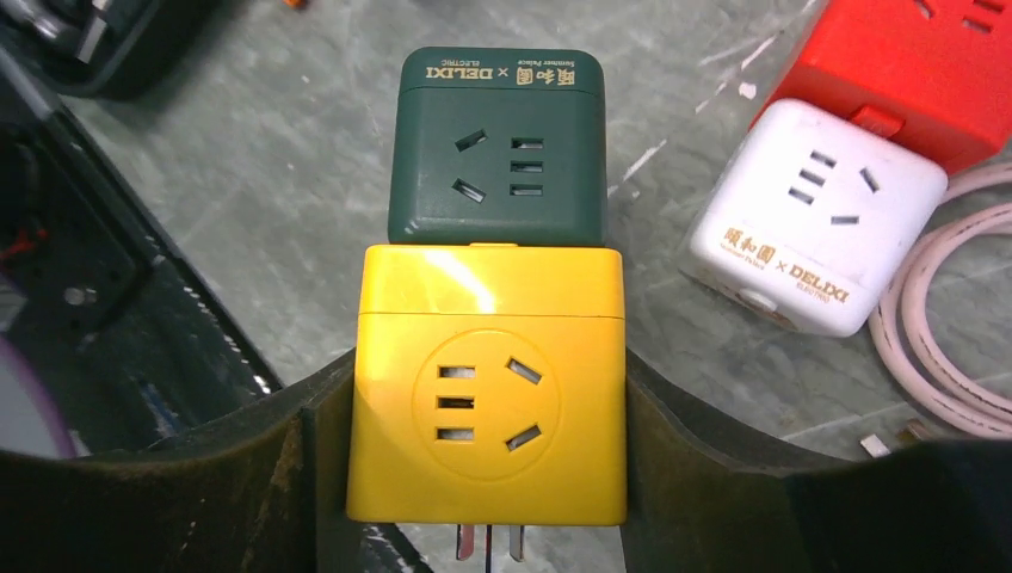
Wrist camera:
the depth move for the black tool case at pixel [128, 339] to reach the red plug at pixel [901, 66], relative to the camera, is closer
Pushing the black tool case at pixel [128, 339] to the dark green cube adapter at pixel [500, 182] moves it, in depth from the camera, closer
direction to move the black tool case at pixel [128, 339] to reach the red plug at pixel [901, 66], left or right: right
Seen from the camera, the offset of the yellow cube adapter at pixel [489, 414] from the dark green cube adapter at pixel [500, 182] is 0.002 m to the left, 0.052 m down and 0.017 m back.
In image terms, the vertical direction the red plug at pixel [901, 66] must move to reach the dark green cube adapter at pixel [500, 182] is down.
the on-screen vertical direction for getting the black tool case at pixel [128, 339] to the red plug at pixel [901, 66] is up
